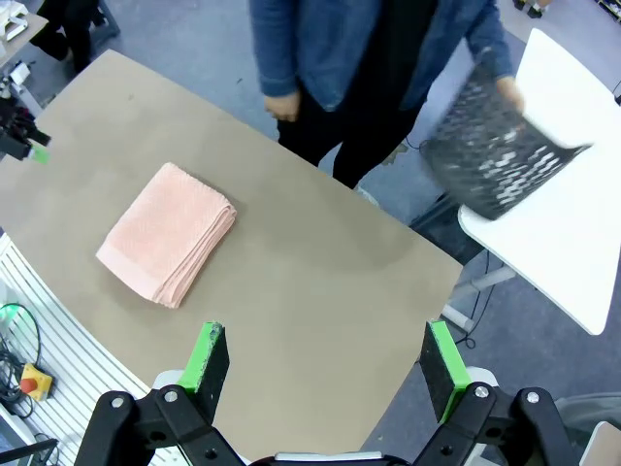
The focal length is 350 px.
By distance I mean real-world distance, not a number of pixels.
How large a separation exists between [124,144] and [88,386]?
622mm

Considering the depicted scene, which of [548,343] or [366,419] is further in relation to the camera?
[548,343]

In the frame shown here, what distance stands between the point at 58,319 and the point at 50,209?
296 millimetres

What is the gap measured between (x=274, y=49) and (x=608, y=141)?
4.301 feet

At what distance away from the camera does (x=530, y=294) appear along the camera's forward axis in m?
1.688

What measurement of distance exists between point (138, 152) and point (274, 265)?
1.421 ft

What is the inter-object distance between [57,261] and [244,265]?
0.450 m

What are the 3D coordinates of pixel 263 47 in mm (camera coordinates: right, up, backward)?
(-94, 372, -603)

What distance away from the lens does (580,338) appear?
163.6 cm

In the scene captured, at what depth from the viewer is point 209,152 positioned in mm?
776

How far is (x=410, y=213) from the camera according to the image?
1.807m

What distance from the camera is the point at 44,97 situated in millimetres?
1788

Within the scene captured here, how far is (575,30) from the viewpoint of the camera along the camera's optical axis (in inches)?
100.45

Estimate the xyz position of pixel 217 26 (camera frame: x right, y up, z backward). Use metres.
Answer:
(-0.654, 1.477, -2.064)

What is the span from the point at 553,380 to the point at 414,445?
90.9 centimetres

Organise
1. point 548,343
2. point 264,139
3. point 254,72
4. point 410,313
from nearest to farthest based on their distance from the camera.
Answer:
point 410,313
point 264,139
point 548,343
point 254,72

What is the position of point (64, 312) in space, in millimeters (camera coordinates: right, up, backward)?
(-659, -193, -757)

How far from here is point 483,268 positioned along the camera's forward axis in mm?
1725

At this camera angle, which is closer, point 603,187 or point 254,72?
point 603,187

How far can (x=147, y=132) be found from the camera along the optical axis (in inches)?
30.61

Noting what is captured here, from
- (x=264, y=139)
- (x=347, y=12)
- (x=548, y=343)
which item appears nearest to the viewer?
(x=347, y=12)

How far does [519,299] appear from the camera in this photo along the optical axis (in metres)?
1.672

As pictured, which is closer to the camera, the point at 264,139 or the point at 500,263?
the point at 264,139
